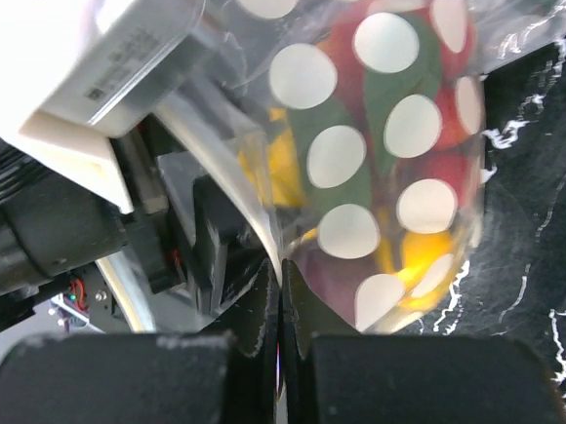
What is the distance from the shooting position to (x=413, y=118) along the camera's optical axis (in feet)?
0.589

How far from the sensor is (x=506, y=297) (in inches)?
11.42

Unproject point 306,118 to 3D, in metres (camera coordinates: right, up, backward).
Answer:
(0.011, 0.042, -0.171)

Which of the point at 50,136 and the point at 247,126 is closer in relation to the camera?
the point at 50,136

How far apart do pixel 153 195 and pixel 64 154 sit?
0.111 feet

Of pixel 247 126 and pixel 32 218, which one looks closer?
pixel 32 218

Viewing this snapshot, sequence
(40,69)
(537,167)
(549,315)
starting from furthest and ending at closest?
(549,315) > (537,167) > (40,69)

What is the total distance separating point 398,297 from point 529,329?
17.2 centimetres

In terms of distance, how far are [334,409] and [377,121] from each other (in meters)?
0.162

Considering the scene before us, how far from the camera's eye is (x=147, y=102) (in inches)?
4.09

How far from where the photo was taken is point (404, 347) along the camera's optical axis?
33mm

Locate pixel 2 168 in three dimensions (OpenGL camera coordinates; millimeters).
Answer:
(-95, 15, -129)

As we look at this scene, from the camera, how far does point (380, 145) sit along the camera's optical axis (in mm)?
179

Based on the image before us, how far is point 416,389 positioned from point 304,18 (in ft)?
0.577

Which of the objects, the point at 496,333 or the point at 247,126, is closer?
the point at 247,126

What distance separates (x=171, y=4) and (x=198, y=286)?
0.106 m

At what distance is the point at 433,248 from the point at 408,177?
0.039m

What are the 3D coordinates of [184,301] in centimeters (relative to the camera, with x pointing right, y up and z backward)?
(-11.7, -10.7, -45.4)

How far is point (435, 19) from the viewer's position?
183 mm

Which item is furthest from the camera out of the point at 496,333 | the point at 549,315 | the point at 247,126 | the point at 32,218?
the point at 496,333

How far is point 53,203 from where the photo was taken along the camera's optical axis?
13.5 cm

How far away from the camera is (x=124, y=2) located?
7.3 cm

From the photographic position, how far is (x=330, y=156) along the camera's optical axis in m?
0.174
